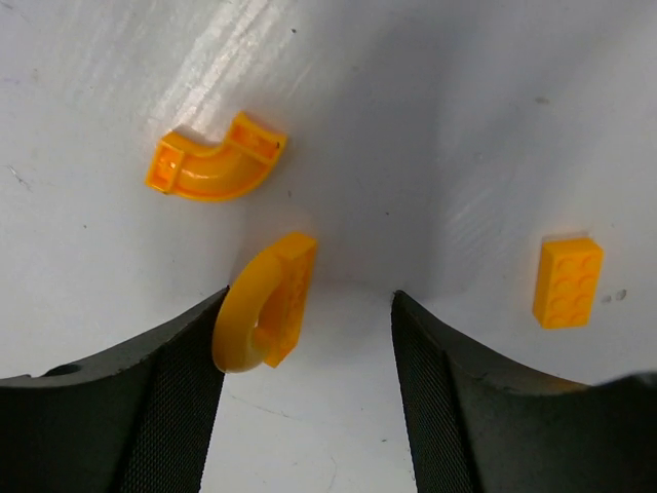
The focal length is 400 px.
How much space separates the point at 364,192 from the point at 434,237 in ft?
0.097

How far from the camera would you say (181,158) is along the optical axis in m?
0.119

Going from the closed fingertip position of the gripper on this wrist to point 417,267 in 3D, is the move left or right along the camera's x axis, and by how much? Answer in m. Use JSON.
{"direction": "right", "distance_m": 0.038}

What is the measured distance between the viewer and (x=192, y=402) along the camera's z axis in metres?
0.106

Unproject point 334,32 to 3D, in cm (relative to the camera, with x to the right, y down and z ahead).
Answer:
(0.2, -5.8, 10.7)

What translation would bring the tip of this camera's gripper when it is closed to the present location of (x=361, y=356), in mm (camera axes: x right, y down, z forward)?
(20, 27, 17)

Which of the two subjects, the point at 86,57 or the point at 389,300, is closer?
the point at 86,57

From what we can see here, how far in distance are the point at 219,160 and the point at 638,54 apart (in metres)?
0.121

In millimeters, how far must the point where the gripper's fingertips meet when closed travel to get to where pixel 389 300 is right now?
30

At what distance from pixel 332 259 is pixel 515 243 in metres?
0.064

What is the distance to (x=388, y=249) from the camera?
5.53 inches

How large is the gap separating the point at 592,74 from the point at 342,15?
0.072 metres

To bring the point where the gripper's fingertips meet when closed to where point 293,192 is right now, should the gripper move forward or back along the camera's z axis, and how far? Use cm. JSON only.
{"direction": "back", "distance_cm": 1.9}

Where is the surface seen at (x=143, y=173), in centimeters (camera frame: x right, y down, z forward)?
(-5.9, -2.4, 12.8)

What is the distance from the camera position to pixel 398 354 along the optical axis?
5.16 inches

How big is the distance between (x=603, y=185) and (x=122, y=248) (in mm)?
163

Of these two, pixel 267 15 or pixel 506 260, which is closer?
pixel 267 15

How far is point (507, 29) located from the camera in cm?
10.6

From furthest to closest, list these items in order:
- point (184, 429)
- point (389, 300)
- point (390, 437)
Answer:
point (390, 437) → point (389, 300) → point (184, 429)

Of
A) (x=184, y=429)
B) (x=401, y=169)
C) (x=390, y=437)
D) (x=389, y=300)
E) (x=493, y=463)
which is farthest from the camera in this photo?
(x=390, y=437)

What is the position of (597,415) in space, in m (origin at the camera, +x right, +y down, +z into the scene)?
(0.027, 0.017, 0.040)

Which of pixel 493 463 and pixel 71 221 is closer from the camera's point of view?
pixel 493 463

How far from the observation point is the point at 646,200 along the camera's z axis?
130 millimetres

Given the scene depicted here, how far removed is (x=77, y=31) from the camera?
10.8cm

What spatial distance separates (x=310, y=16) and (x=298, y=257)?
0.068 m

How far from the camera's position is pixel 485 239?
0.138 metres

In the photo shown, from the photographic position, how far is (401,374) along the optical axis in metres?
0.128
